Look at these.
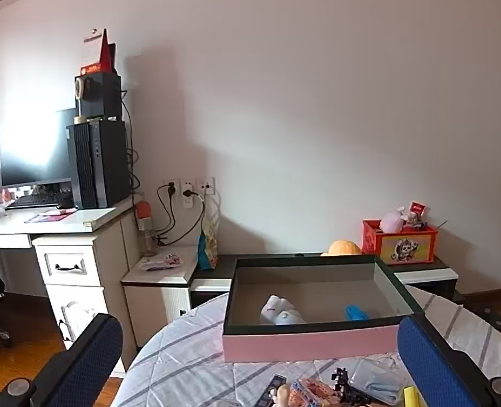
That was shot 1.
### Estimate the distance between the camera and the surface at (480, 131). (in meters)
1.50 m

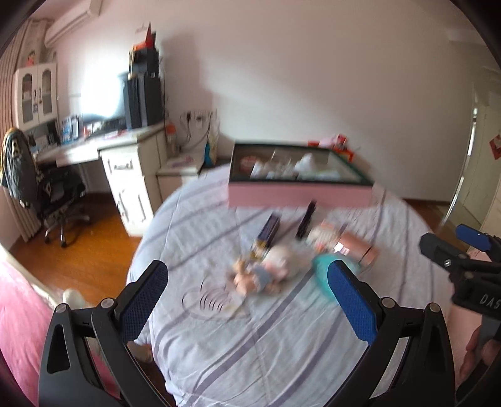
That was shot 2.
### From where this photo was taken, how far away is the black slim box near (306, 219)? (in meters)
0.29 m

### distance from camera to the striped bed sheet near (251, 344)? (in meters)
0.14 m

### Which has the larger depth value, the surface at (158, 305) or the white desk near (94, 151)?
the white desk near (94, 151)

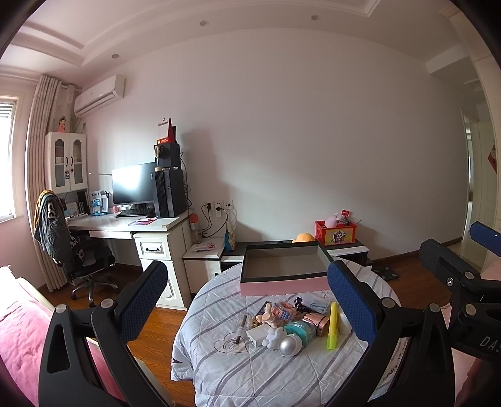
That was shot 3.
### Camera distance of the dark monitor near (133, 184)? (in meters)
1.60 m

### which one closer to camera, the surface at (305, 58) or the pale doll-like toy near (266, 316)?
the pale doll-like toy near (266, 316)

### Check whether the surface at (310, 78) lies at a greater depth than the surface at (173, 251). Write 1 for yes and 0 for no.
1

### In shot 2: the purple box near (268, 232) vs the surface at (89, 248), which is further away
the surface at (89, 248)

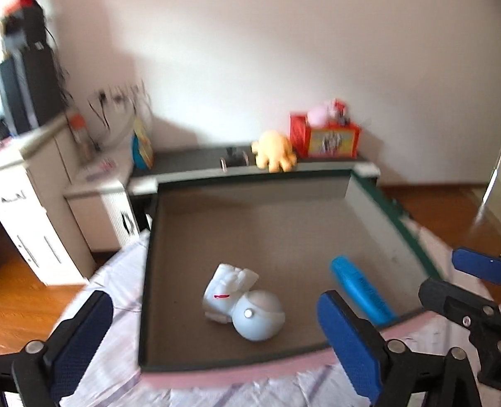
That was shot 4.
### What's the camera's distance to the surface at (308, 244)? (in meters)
0.31 m

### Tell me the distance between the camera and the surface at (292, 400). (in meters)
0.16 m

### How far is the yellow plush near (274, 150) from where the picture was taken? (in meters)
1.10 m

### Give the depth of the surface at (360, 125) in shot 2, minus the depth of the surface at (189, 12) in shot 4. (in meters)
0.44 m

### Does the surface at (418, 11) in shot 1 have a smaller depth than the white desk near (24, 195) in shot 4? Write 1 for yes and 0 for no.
0

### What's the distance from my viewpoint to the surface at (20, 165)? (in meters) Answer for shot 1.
1.47 m

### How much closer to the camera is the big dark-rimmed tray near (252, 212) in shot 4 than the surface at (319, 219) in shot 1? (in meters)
1.28 m

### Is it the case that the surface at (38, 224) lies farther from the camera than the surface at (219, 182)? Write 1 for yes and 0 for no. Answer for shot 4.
1

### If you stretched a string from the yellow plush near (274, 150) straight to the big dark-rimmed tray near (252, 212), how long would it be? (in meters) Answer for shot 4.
0.79 m

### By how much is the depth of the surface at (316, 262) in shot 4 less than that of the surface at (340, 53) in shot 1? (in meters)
1.19 m

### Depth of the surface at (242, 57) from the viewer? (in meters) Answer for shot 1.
1.50 m

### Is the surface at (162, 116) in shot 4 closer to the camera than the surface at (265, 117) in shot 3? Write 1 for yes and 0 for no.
1

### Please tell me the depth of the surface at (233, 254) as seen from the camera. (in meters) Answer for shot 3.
1.50 m

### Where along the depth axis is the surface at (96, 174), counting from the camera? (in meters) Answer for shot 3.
1.78 m

